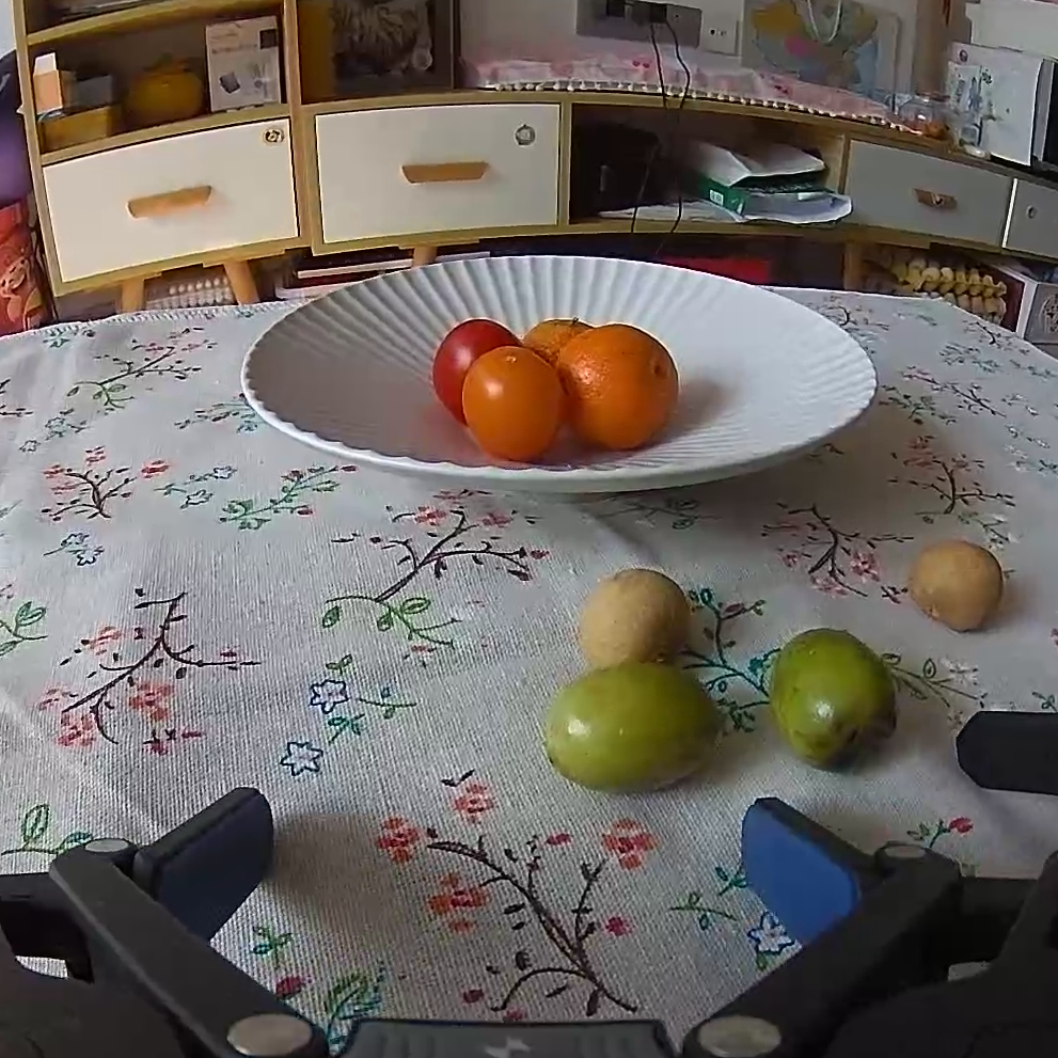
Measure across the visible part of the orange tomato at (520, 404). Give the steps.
Physical size ≈ 3.2 cm
Opposite edges: (461, 404), (566, 404)
Size in pixels = 566 - 461 = 105 px
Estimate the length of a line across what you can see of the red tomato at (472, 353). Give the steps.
Physical size ≈ 3.3 cm
Opposite edges: (439, 400), (495, 322)
Size in pixels = sqrt((495 - 439)^2 + (400 - 322)^2) = 96 px
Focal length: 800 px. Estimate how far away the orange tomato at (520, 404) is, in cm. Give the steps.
Distance from the camera = focal length * physical size / size in pixels = 800 * 3.2 / 105 = 24.4 cm
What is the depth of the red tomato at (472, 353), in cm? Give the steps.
Distance from the camera = focal length * physical size / size in pixels = 800 * 3.3 / 96 = 27.5 cm
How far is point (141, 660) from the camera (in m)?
0.18
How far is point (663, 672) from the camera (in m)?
0.16
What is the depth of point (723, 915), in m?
0.14
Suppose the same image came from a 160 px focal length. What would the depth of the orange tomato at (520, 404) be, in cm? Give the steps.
Distance from the camera = focal length * physical size / size in pixels = 160 * 3.2 / 105 = 4.9 cm
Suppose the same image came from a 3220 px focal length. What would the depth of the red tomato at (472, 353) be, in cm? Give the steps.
Distance from the camera = focal length * physical size / size in pixels = 3220 * 3.3 / 96 = 110.7 cm
